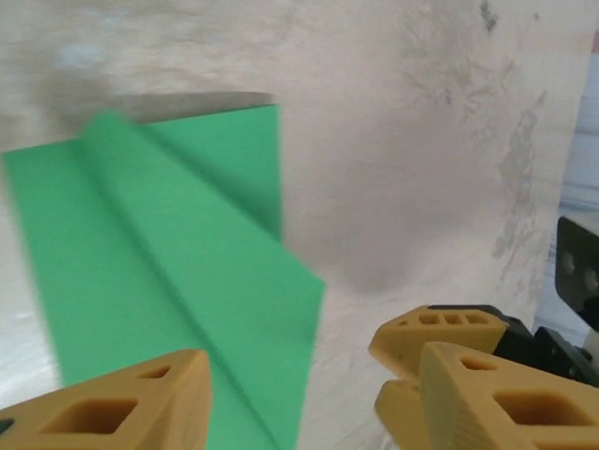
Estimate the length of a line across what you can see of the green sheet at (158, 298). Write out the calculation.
Real size: about 9.1 cm
Edge pixels: (50, 328), (297, 262)
Apparent size = sqrt((297 - 50)^2 + (328 - 262)^2) = 256 px
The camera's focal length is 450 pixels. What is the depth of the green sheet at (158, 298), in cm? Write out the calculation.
Distance from the camera = focal length * real size / apparent size = 450 * 9.1 / 256 = 16.0 cm
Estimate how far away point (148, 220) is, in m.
0.15
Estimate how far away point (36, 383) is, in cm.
14.1
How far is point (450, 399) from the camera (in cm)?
7.5
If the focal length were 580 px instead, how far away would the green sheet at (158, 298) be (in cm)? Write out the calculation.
Distance from the camera = focal length * real size / apparent size = 580 * 9.1 / 256 = 20.6 cm
